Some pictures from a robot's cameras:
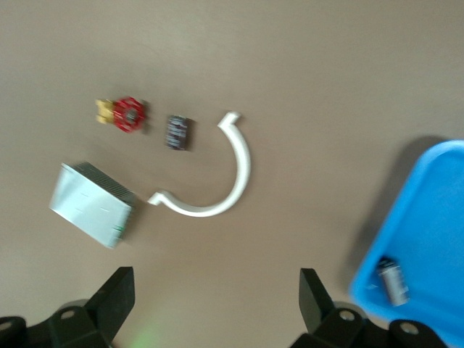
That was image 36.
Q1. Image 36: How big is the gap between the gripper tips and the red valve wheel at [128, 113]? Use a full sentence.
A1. From the end effector fingertips to the red valve wheel at [128, 113] it is 32.3 centimetres.

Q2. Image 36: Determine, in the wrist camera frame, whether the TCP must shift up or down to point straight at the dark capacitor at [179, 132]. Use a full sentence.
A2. In the camera picture, the jaws need to travel toward the dark capacitor at [179, 132] by going up.

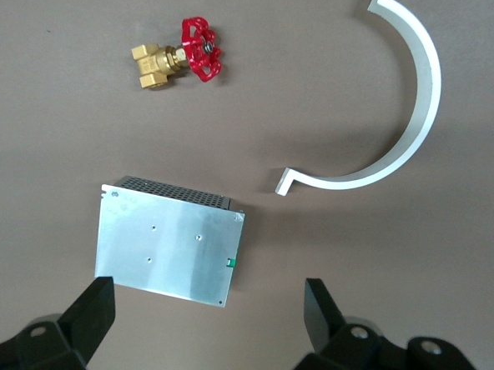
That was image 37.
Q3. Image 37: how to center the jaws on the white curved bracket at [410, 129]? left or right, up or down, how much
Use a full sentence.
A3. Centering the claw on the white curved bracket at [410, 129] means moving it 17.0 centimetres right and 9.0 centimetres up.

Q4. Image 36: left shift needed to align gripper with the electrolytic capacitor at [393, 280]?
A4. no

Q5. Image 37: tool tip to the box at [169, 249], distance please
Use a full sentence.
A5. The gap between the jaw tips and the box at [169, 249] is about 14.0 centimetres.

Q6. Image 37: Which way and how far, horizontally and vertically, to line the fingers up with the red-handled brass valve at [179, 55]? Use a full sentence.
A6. To face the red-handled brass valve at [179, 55] head-on, the hand should translate 3.1 centimetres left and 15.0 centimetres up.

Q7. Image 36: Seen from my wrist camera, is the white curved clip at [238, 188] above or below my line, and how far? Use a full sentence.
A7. In the tool frame, the up-or-down offset from the tool line to the white curved clip at [238, 188] is 2.5 centimetres up.

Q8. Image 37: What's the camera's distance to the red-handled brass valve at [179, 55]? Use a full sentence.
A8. The scene depth at the red-handled brass valve at [179, 55] is 26.7 centimetres.

